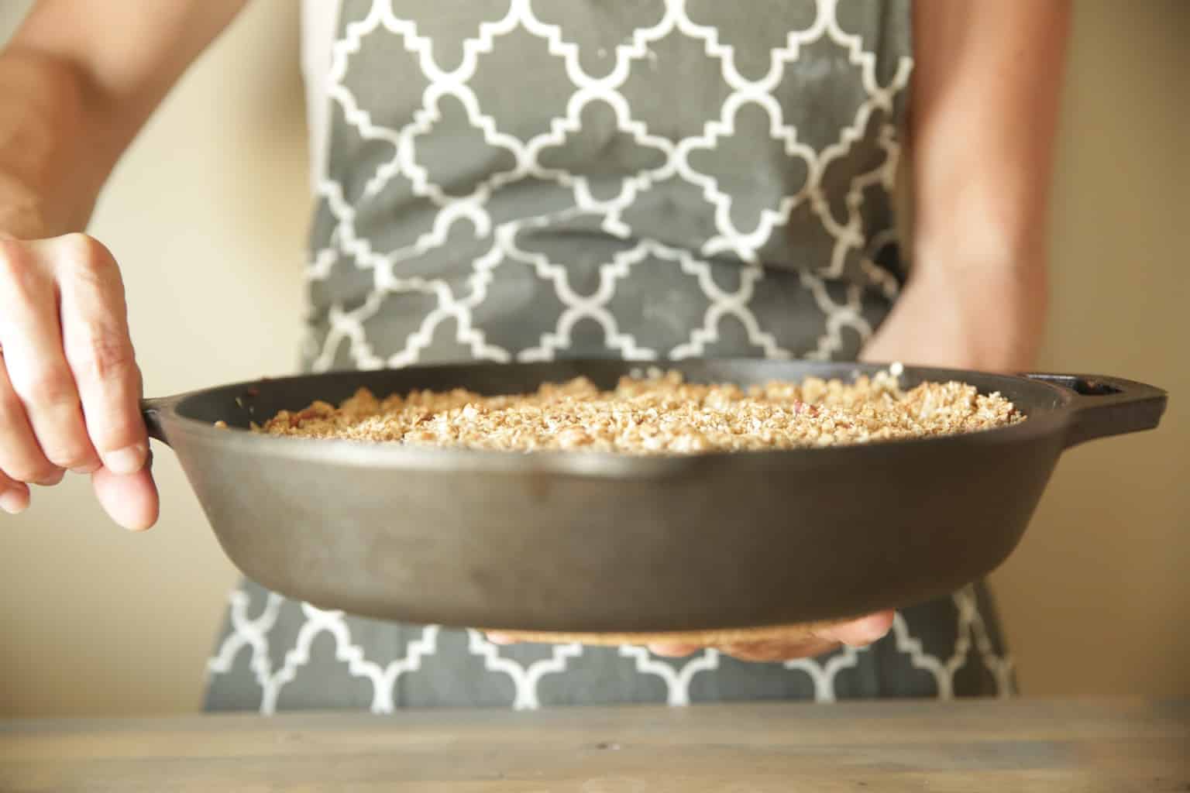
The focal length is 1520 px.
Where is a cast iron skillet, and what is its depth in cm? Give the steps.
Pixel: (623, 509)
Edges: (208, 509), (1158, 417)
Size in pixels = √((1158 − 208)² + (509 − 417)²) = 954 px
True size ≈ 28.4 cm
Distance from the camera = focal length × true size / size in pixels = 1520 × 28.4 / 954 = 45.2 cm
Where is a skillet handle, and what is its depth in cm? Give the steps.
Pixel: (1107, 404)
Edges: (1023, 375), (1164, 411)
Size in pixels = √((1164 − 1023)² + (411 − 375)²) = 146 px
True size ≈ 5.0 cm
Distance from the camera = focal length × true size / size in pixels = 1520 × 5.0 / 146 = 52.1 cm
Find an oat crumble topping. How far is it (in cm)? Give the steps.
Pixel: (657, 415)
Edges: (259, 427), (1014, 409)
Size in pixels = √((1014 − 259)² + (427 − 409)²) = 755 px
True size ≈ 29.2 cm
Distance from the camera = focal length × true size / size in pixels = 1520 × 29.2 / 755 = 58.8 cm
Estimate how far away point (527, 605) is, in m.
0.45
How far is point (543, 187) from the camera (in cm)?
80.1
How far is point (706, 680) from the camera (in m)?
0.77
